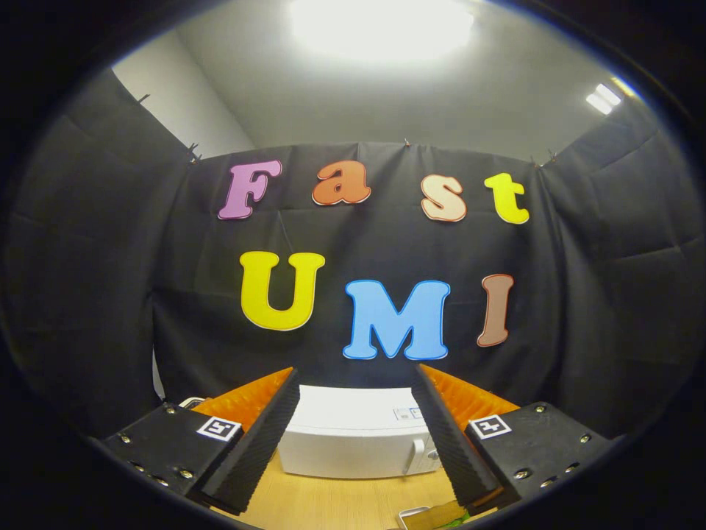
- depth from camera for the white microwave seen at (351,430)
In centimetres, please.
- Depth: 40.4 centimetres.
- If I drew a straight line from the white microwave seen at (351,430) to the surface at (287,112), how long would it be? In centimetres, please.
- About 271.3 centimetres.
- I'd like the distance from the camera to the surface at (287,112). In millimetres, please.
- Around 1889 millimetres.
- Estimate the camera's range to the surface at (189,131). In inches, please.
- I'd say 49.6 inches.
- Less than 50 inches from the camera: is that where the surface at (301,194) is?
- yes
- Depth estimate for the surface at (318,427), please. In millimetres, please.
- About 416 millimetres from the camera.
